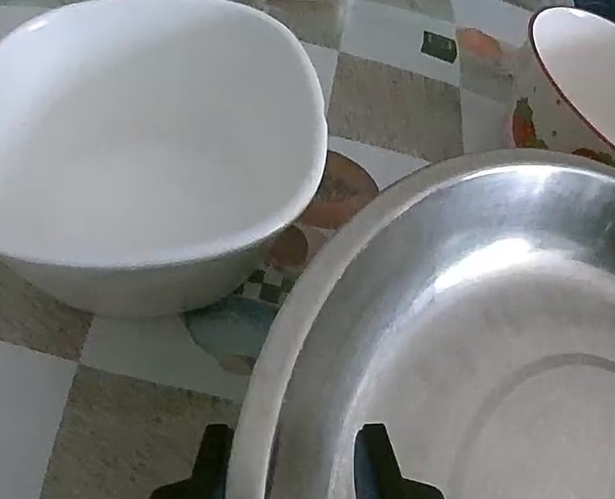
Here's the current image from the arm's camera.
Seen from the camera, which is farther off, the surface at (398, 273) or the surface at (71, 67)? Answer in a sentence. Answer: Between the surface at (71, 67) and the surface at (398, 273), the one that lies farther from the camera is the surface at (71, 67).
Find the depth of the surface at (129, 123). Answer in a sentence. Answer: Relative to the camera, the surface at (129, 123) sits at a depth of 209 mm.
how far apart the surface at (478, 257) and the surface at (597, 472)
Answer in a sentence. Answer: The distance separating the surface at (478, 257) and the surface at (597, 472) is roughly 83 mm.
Camera-to-surface at (597, 472) range? Answer in a sentence. Answer: The camera sees the surface at (597, 472) at a depth of 149 mm.
